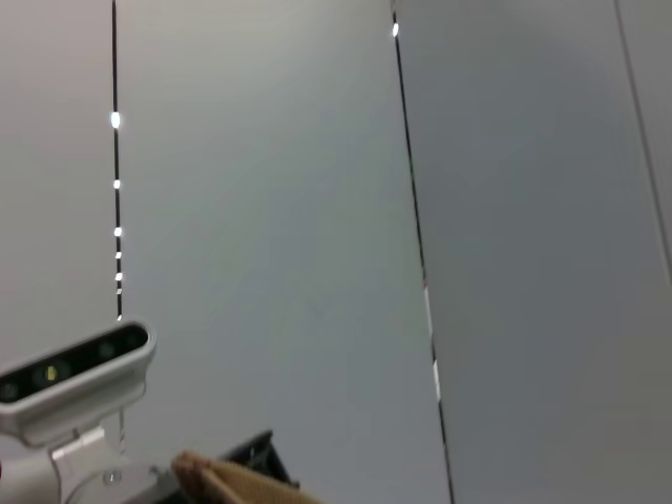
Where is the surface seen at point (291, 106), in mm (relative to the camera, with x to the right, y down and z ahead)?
(-74, -210, 907)

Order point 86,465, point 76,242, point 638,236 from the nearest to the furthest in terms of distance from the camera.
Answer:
point 86,465 < point 638,236 < point 76,242

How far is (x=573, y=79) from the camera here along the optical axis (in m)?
0.66

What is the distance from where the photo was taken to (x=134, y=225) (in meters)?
0.79

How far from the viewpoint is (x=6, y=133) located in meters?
0.76

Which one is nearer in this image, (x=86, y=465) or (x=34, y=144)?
(x=86, y=465)

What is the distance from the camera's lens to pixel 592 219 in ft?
2.09

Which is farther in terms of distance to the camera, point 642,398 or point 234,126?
point 234,126

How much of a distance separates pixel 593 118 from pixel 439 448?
1.601 ft

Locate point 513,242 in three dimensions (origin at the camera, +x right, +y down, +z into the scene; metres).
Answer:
(0.201, -0.014, 0.750)

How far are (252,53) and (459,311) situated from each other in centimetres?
46.1

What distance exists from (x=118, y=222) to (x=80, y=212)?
43 millimetres

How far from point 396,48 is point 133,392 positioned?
0.79 m

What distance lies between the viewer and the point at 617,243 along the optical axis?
0.61 metres

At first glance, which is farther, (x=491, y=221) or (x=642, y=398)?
(x=491, y=221)

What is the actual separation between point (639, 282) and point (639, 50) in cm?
20.9

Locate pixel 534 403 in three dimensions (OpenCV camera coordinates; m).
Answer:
(0.216, 0.169, 0.721)

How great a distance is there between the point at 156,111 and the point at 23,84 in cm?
15.5

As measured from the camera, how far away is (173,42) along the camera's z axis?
0.86 m

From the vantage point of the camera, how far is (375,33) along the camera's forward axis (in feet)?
3.25

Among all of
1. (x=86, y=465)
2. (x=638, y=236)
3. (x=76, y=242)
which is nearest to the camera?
(x=86, y=465)

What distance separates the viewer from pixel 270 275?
83.9 cm

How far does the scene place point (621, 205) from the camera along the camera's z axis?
0.60 metres
